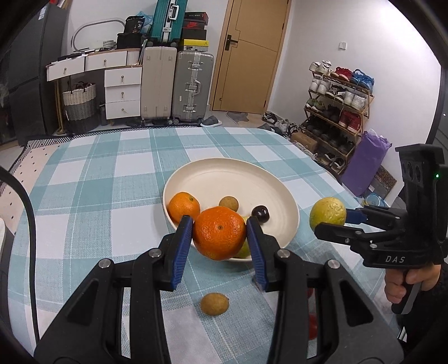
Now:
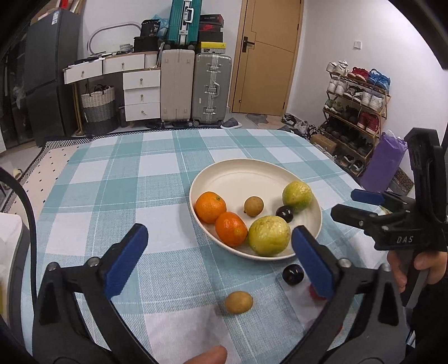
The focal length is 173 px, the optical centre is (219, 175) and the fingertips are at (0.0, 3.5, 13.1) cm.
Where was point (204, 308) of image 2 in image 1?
[180, 310]
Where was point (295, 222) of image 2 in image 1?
[272, 223]
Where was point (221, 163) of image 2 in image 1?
[196, 162]
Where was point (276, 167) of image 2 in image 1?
[253, 166]
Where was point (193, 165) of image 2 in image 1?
[169, 164]
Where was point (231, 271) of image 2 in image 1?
[206, 272]
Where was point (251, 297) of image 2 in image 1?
[226, 299]
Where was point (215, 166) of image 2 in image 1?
[190, 165]
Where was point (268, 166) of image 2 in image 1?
[245, 165]
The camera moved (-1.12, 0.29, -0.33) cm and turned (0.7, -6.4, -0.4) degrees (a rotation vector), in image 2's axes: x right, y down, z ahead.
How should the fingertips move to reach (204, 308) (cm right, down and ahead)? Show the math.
Same point in image 1: (180, 310)
Lens distortion: too large to triangulate
Depth by eye ≈ 15.5 cm
Right of the camera ≈ -1.7 cm
Down from the camera ≈ 15.4 cm
From the fingertips = (right, down, depth) - fingertips = (-1.7, 15.4, 15.5) - (0.0, 3.5, 13.1) = (-1.7, 11.9, 2.4) cm
Between the fingers? no
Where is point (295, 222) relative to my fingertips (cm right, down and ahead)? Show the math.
Same point in image 1: (272, 223)
Lens distortion: small
Without the rotation = (272, 223) rotated by (-0.7, 6.4, 0.4) degrees = (294, 228)
Disparity in y = 228 - 222 = 6 px, too small to triangulate
Depth by eye ≈ 27.0 cm
Right of the camera ≈ 13.3 cm
Down from the camera ≈ 8.1 cm
From the fingertips = (right, down, depth) - fingertips = (13.3, 8.1, 27.0) - (0.0, 3.5, 13.1) = (13.3, 4.6, 13.9) cm
Between the fingers? no
